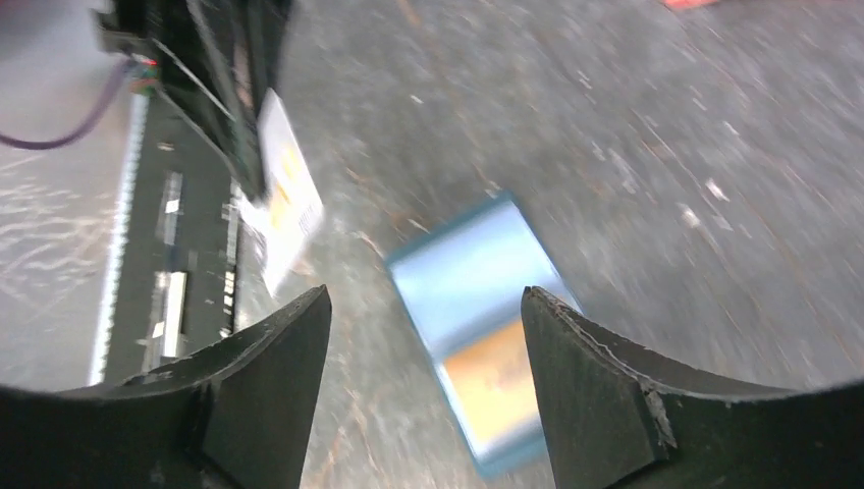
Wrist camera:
Q1. Range to the gold card located at (487, 369)?
[A] 45.0 in
[B] 21.8 in
[C] 10.5 in
[D] 5.1 in
A1. [C]

Q2. Determine if the gold card located at (487, 369) is positioned left of the end effector.
[A] Yes
[B] No
A2. [B]

